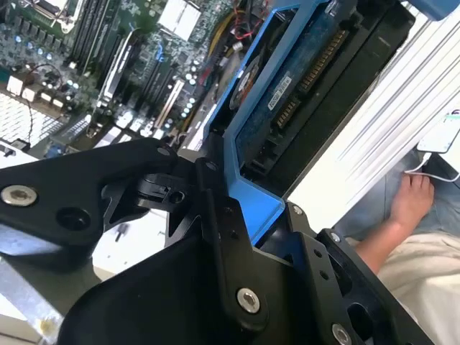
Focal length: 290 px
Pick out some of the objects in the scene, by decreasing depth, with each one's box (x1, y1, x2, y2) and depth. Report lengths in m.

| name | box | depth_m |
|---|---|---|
| white charging cable | [405, 152, 460, 182] | 0.630 |
| smartphone | [417, 109, 460, 154] | 0.601 |
| green computer motherboard | [0, 0, 265, 152] | 0.417 |

